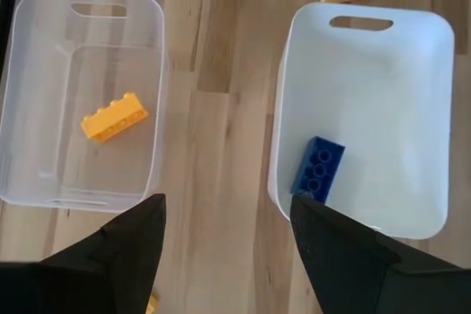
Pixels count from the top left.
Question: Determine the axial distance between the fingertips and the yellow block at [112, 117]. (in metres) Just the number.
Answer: 0.194

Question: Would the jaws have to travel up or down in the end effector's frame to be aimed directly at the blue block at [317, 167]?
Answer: down

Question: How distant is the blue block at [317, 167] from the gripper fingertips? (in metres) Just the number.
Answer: 0.212

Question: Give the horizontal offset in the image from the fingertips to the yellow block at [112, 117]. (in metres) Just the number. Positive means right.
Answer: -0.110

